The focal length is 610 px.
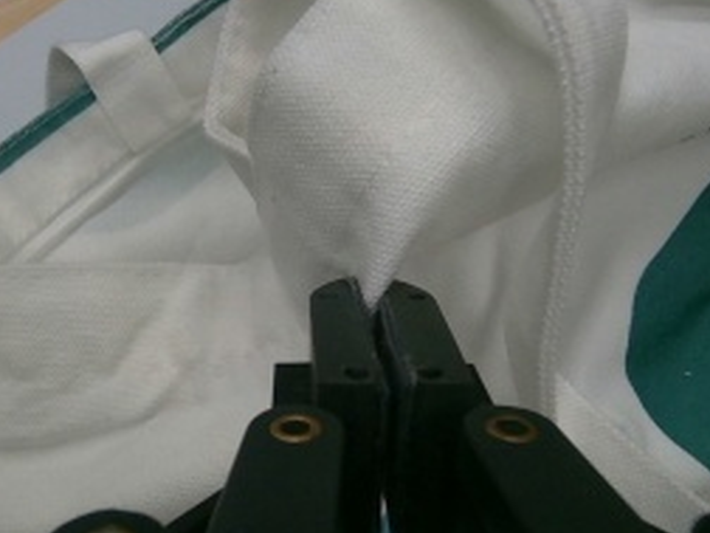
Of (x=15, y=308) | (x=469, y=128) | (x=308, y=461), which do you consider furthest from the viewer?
(x=15, y=308)

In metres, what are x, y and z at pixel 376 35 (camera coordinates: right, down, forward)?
(0.004, -0.045, 0.123)

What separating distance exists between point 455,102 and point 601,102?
0.025 meters

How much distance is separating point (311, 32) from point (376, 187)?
3.5 centimetres

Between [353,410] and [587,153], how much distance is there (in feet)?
0.204

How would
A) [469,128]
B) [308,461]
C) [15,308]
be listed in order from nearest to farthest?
[308,461]
[469,128]
[15,308]

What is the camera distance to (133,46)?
24.4cm

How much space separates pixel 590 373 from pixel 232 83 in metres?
0.164

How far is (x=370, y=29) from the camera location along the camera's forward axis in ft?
0.404

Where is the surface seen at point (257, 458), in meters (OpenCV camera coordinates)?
(-0.011, 0.021, 0.065)

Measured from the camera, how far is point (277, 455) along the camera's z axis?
0.216ft

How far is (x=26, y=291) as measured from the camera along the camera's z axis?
0.194 meters

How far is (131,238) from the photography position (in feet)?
0.817

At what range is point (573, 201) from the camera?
0.369ft

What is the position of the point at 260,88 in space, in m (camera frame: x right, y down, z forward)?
(-0.020, -0.037, 0.129)

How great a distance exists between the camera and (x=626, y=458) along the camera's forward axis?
0.199 m

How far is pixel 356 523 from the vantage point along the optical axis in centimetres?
8.1

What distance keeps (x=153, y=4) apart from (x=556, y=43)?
376 mm

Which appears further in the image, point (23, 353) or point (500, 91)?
point (23, 353)

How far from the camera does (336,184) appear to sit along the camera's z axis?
0.125 meters

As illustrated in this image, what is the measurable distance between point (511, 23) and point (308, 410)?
0.282 ft

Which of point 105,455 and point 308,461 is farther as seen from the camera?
point 105,455

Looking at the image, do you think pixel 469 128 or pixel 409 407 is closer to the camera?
pixel 409 407
